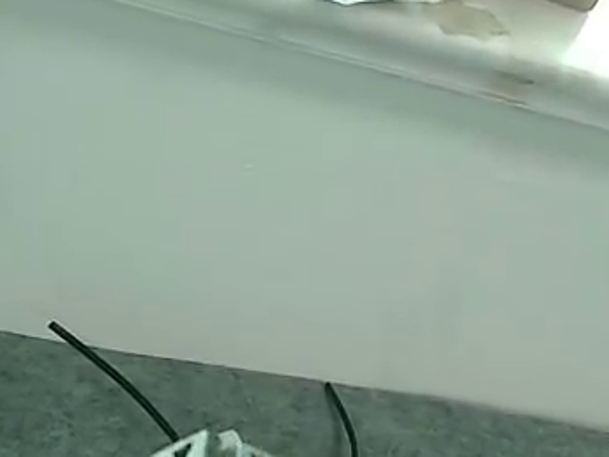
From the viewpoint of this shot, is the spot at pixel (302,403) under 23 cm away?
no
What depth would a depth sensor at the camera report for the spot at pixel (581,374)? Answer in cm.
54.7 cm
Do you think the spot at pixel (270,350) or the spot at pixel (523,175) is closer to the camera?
the spot at pixel (523,175)
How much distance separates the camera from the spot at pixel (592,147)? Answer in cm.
41.6 cm
